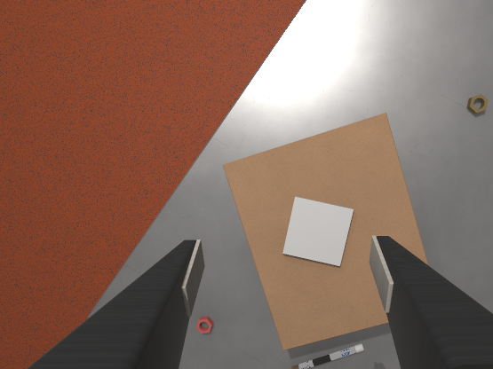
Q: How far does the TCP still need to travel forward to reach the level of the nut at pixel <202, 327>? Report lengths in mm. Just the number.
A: 249
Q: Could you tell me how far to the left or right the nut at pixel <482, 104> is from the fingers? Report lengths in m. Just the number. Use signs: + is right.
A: 0.238
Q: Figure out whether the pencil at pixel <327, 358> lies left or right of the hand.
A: right
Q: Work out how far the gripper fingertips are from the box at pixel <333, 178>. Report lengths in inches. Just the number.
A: 10.9
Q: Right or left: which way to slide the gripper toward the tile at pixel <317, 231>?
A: right
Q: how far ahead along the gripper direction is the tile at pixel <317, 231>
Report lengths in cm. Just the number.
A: 23.2
